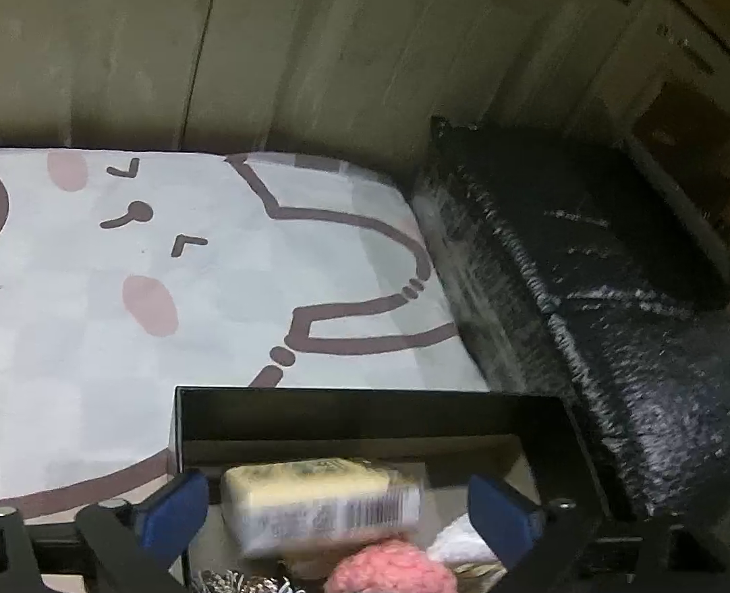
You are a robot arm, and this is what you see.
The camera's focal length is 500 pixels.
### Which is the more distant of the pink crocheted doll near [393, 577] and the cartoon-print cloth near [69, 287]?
cartoon-print cloth

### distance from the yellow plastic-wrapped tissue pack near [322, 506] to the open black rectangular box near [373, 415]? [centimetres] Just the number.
5.1

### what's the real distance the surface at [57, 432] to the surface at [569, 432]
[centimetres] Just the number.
25.0

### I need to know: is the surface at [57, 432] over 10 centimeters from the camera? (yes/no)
yes

